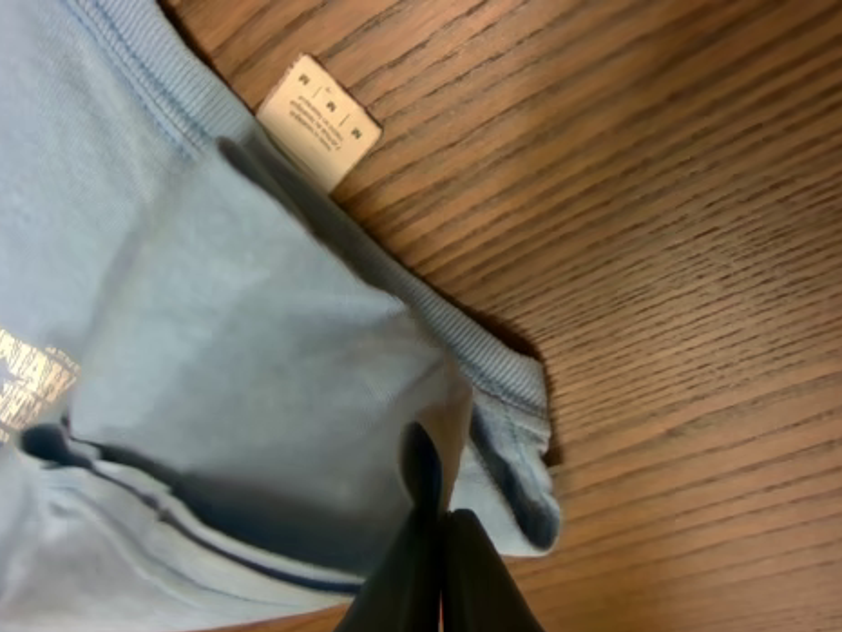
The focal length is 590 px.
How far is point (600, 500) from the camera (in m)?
0.20
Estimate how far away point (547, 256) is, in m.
0.15
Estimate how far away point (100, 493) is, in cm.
23.2
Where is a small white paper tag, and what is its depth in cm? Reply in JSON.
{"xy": [321, 127], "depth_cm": 14.8}
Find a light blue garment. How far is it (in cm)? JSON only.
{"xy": [124, 281], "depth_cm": 18.5}
